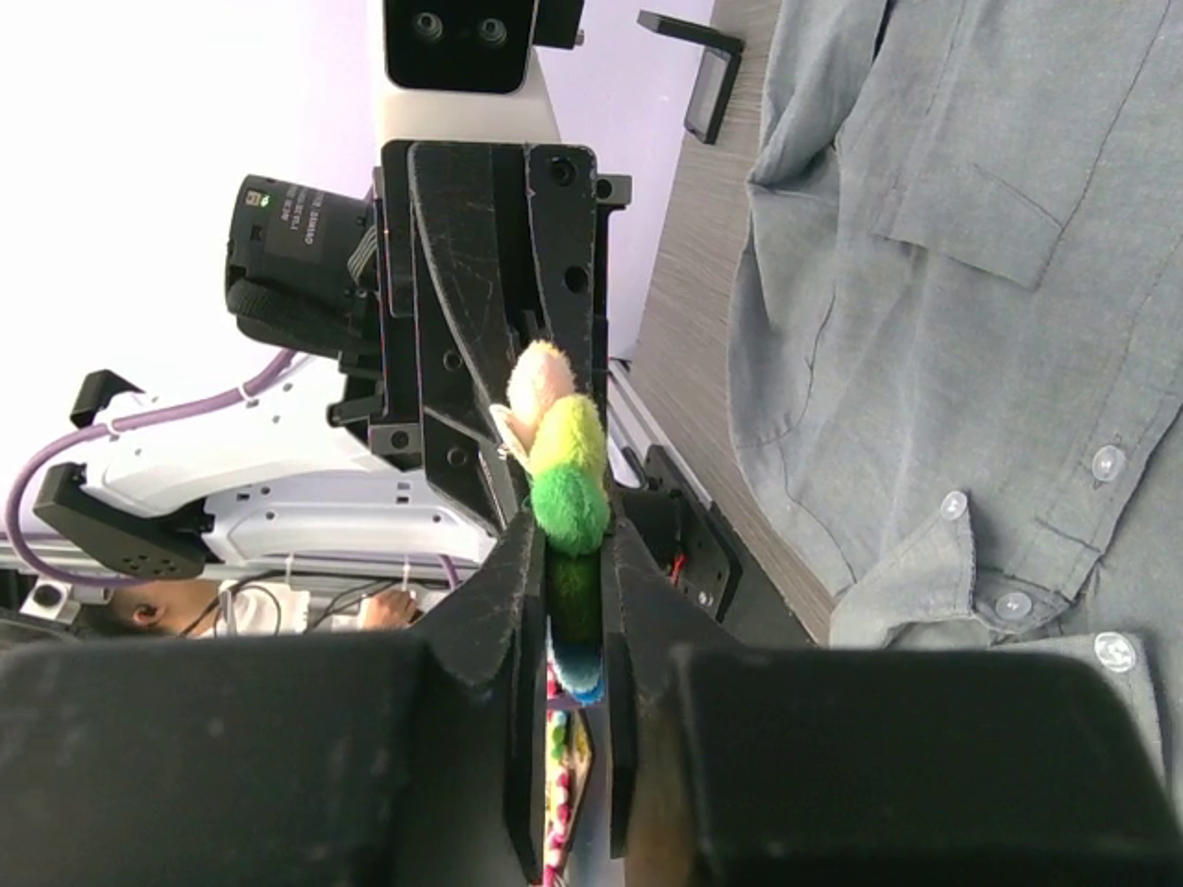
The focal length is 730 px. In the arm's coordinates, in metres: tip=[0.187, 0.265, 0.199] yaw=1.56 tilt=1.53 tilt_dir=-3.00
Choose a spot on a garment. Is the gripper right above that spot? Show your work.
Garment: pixel (954, 359)
Spot straight below the gripper: right of the picture
Offset right in the picture: about -0.049 m
Offset up in the picture: about 0.119 m
Picture right, in the arm's axes = (cos(yaw), sin(yaw)) = (cos(1.56), sin(1.56)) = (0.011, 1.000)
Picture up, in the arm's axes = (-sin(yaw), cos(yaw)) = (-1.000, 0.011)
Move = offset right * picture right + offset up * picture up = -0.049 * (0.011, 1.000) + 0.119 * (-1.000, 0.011) = (-0.120, -0.048) m
Goal = tip + move = (0.187, 0.265) + (-0.120, -0.048) = (0.067, 0.217) m
Length of the move = sqrt((-0.120)^2 + (-0.048)^2) = 0.129 m
Lined up (within 0.02 m)? 0.129 >= 0.02, so no
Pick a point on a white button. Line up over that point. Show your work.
White button: pixel (1115, 651)
Spot straight below the gripper: right of the picture
Offset right in the picture: about -0.025 m
Offset up in the picture: about -0.005 m
Picture right, in the arm's axes = (cos(yaw), sin(yaw)) = (cos(1.56), sin(1.56)) = (0.011, 1.000)
Picture up, in the arm's axes = (-sin(yaw), cos(yaw)) = (-1.000, 0.011)
Move = offset right * picture right + offset up * picture up = -0.025 * (0.011, 1.000) + (-0.005) * (-1.000, 0.011) = (0.005, -0.025) m
Goal = tip + move = (0.187, 0.265) + (0.005, -0.025) = (0.192, 0.240) m
Length of the move = sqrt(0.005^2 + (-0.025)^2) = 0.025 m
Already lined up (within 0.02 m)? 0.025 >= 0.02, so no
